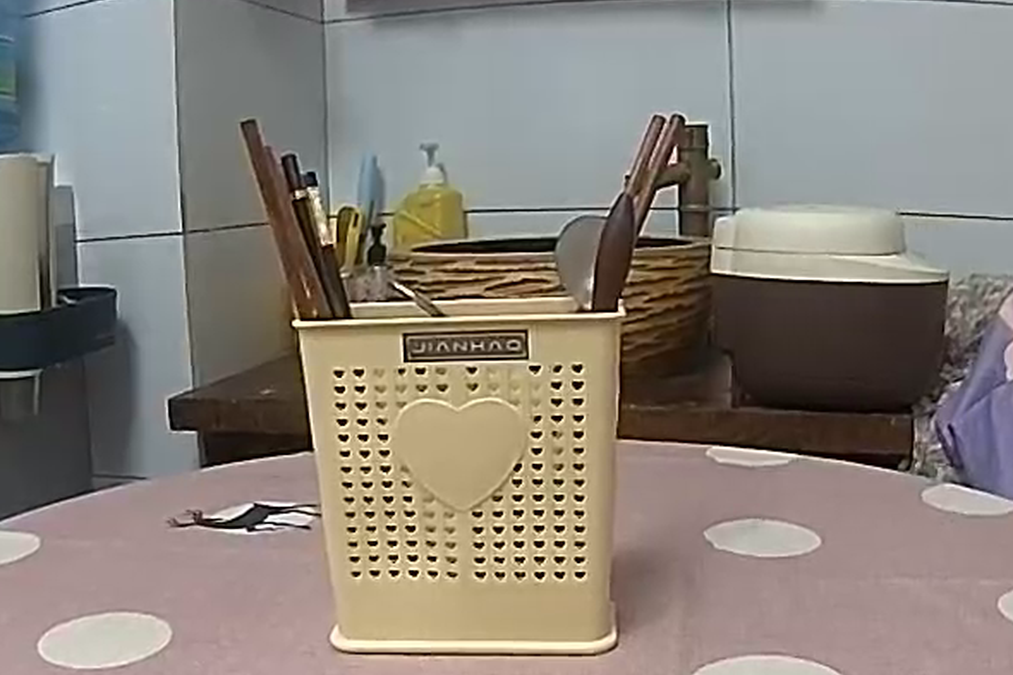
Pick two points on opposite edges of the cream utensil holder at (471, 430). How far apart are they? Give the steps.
Actual span ≈ 13.0 cm
Edges: (318, 475), (613, 475)
Apparent span = 613 − 318 = 295 px
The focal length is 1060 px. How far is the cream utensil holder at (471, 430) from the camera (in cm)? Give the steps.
Depth = focal length × actual span ÷ apparent span = 1060 × 13.0 ÷ 295 = 46.7 cm
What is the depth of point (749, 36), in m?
1.316
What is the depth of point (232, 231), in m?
1.274
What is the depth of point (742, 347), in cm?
97.8
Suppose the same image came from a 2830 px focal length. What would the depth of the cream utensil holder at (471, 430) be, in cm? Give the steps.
Depth = focal length × actual span ÷ apparent span = 2830 × 13.0 ÷ 295 = 124.7 cm
